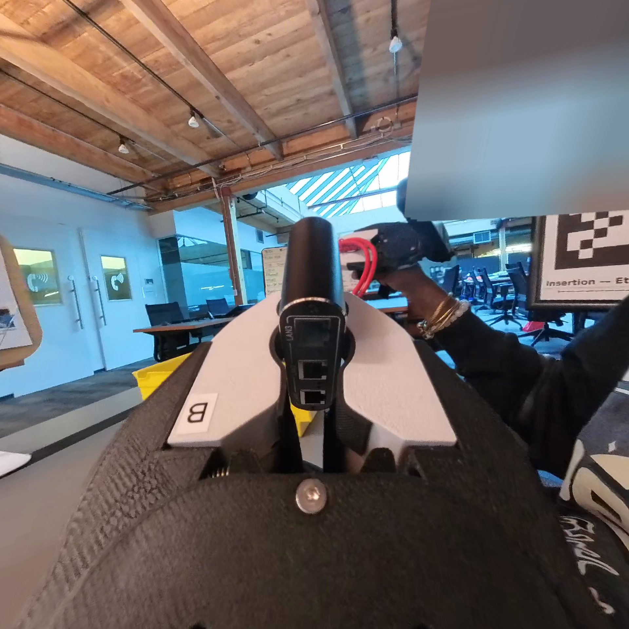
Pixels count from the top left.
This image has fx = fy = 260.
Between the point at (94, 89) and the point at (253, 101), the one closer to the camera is the point at (94, 89).
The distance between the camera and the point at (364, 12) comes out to 2.5 metres.
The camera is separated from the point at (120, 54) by 2.6 metres.
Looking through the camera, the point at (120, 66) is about 2.7 metres away.
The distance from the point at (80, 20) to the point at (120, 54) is 0.4 metres.
